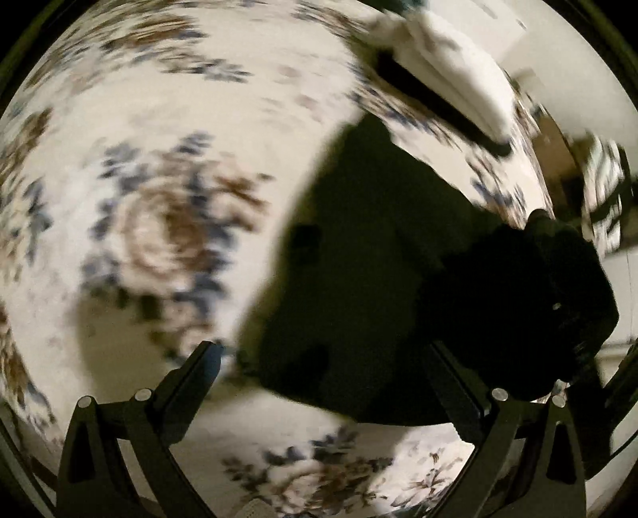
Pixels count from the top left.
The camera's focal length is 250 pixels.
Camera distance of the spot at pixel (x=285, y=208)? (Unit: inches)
8.4
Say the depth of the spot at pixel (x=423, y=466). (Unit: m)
0.238
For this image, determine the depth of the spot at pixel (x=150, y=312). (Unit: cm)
16.4
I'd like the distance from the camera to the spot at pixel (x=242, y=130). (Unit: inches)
8.3
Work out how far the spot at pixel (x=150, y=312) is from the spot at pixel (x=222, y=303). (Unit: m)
0.065
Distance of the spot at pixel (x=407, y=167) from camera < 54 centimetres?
Yes.
